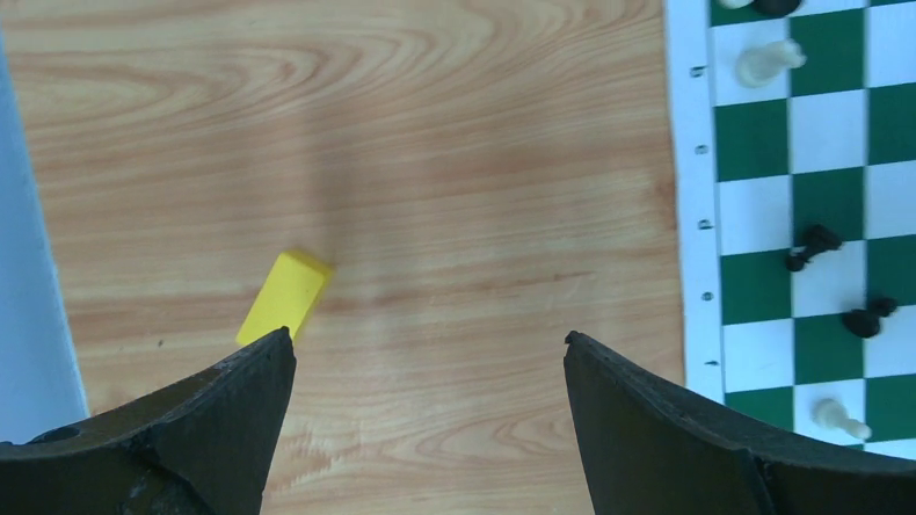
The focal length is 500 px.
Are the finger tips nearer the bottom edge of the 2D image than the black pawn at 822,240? yes
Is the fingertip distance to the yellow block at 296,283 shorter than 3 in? no
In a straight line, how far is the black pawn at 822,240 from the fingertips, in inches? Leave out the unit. 8.5
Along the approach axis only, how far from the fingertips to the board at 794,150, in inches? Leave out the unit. 5.0
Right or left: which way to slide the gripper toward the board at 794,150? right
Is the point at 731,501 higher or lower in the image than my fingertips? lower
